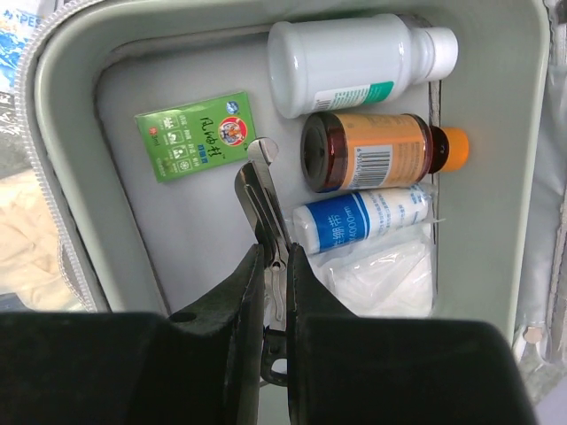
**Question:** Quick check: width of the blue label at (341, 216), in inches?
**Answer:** 1.3 inches.

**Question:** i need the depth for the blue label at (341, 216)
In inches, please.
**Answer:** 8.1 inches.

